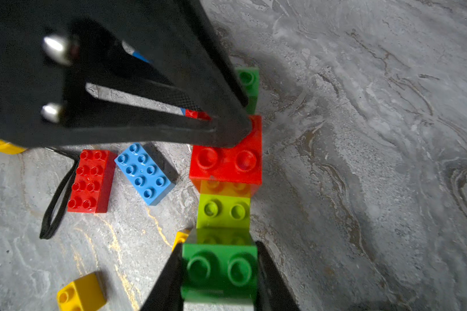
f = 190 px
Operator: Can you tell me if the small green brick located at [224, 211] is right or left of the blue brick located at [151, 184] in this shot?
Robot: Right.
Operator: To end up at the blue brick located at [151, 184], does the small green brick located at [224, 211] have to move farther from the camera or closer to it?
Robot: Farther.
